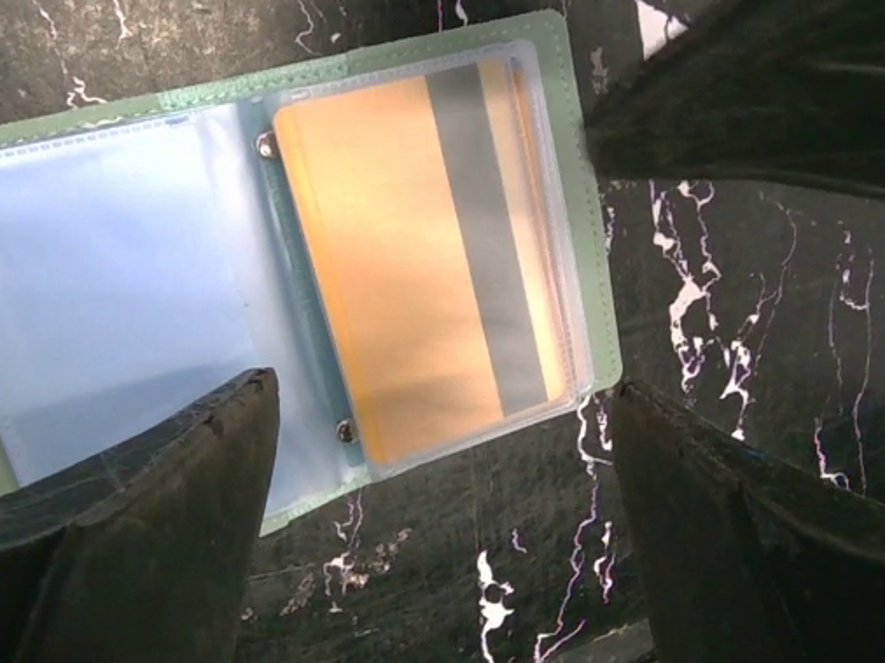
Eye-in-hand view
Give the 3D distance separating the orange-gold credit card at (408, 151) and the card holder at (320, 221). Report lengths in cm. Leave out the unit. -> 2.5
Please, the length of the orange-gold credit card in cm? Leave out the unit. -> 8.5
Estimate the camera's range to the orange-gold credit card. Report lengths in cm. Leave out the unit. -> 17.0
Need depth of the card holder at (320, 221) from the camera. Report lengths in cm. Leave out the unit. -> 16.6
From this photo, how wide is the orange-gold credit card in cm? Leave out the unit. -> 5.9
